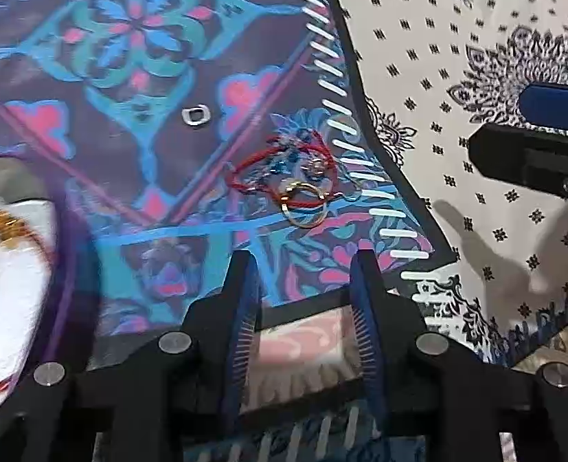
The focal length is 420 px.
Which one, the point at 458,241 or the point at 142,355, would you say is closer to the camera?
the point at 142,355

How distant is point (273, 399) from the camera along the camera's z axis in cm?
13.0

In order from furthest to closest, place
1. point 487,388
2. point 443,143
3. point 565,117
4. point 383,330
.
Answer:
point 443,143, point 565,117, point 383,330, point 487,388

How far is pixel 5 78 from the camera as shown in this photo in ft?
0.502

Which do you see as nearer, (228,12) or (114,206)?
(114,206)

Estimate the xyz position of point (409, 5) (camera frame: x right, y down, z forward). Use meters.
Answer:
(0.075, -0.132, 0.217)

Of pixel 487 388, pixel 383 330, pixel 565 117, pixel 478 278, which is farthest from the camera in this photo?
pixel 478 278

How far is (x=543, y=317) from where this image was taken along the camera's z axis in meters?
0.163

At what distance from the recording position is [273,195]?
6.59 inches

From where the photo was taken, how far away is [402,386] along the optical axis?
0.075m

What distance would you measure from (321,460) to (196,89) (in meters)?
0.152

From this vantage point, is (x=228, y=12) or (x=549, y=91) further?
(x=228, y=12)

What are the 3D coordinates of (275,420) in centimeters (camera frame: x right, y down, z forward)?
(-0.3, 6.1, 12.7)

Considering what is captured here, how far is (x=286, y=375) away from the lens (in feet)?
0.443

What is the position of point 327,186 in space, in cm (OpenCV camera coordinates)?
(1.8, -1.8, 17.4)

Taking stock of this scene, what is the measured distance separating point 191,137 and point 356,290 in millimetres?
95

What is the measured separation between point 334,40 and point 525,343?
0.169m

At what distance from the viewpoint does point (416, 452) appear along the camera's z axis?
0.411ft

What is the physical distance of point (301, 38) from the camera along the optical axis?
0.617ft

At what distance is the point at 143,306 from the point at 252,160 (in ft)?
0.241

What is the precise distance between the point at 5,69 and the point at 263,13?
0.424 ft

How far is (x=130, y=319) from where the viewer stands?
0.132 metres

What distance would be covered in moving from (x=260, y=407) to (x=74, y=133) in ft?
0.413
